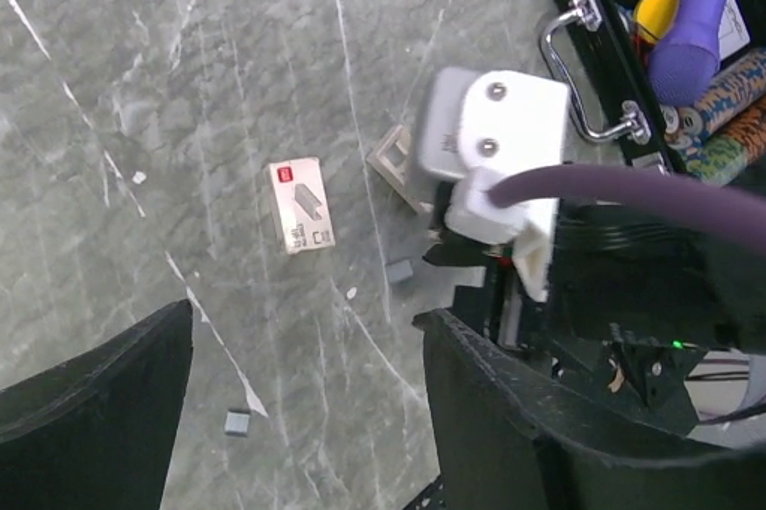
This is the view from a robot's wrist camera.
Question: Okay, and how long is the box near x=296, y=190? Round it.
Answer: 5 centimeters.

Question: Can I get the width of the box near x=296, y=190? Round it.
Answer: 3 centimeters.

Question: the depth at the box near x=296, y=190? Round it.
Answer: 34 centimeters.

